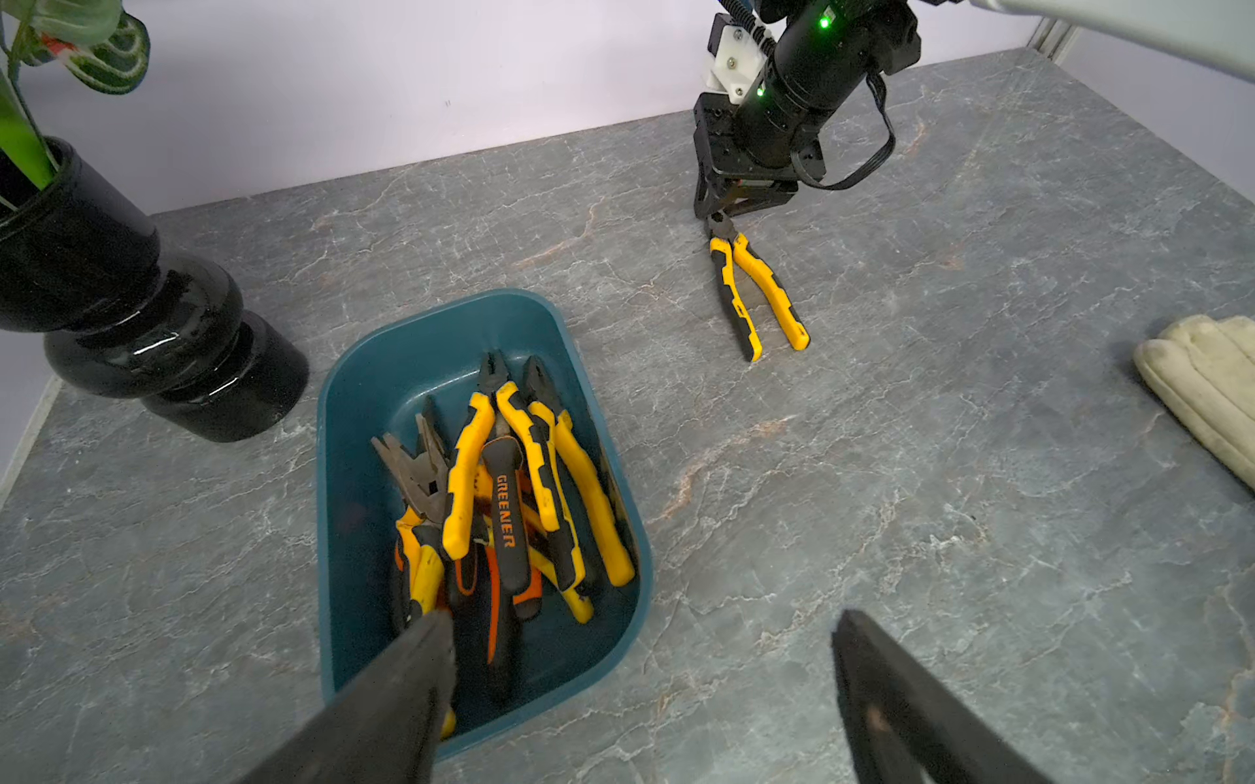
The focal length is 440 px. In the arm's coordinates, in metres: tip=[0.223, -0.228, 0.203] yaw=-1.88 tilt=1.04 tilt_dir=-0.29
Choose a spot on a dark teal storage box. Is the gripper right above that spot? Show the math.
Dark teal storage box: at (420, 357)
Going straight down, the gripper lands at: (642, 668)
Gap right in the picture ~ -0.165 m
Gap up in the picture ~ 0.188 m
Picture right, in the arm's axes = (cos(yaw), sin(yaw)) = (cos(-1.88), sin(-1.88)) = (-0.304, -0.953)
Picture up, in the arm's axes = (-sin(yaw), cos(yaw)) = (0.953, -0.304)
Move = gap right * picture right + gap up * picture up = -0.165 * (-0.304, -0.953) + 0.188 * (0.953, -0.304) = (0.229, 0.100) m
Target = tip + move = (0.223, -0.228) + (0.229, 0.100) = (0.452, -0.128) m
Distance to move = sqrt(0.229**2 + 0.100**2) = 0.250 m
Lined up (within 0.02 m)? 0.250 >= 0.02, so no
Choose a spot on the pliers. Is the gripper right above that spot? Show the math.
Pliers: at (729, 246)
Going straight down, the gripper lands at: (642, 668)
Gap right in the picture ~ 0.083 m
Gap up in the picture ~ 0.306 m
Picture right, in the arm's axes = (cos(yaw), sin(yaw)) = (cos(-1.88), sin(-1.88)) = (-0.304, -0.953)
Picture up, in the arm's axes = (-sin(yaw), cos(yaw)) = (0.953, -0.304)
Move = gap right * picture right + gap up * picture up = 0.083 * (-0.304, -0.953) + 0.306 * (0.953, -0.304) = (0.266, -0.172) m
Target = tip + move = (0.223, -0.228) + (0.266, -0.172) = (0.489, -0.400) m
Distance to move = sqrt(0.266**2 + (-0.172)**2) = 0.317 m
Lined up (within 0.02 m)? 0.317 >= 0.02, so no
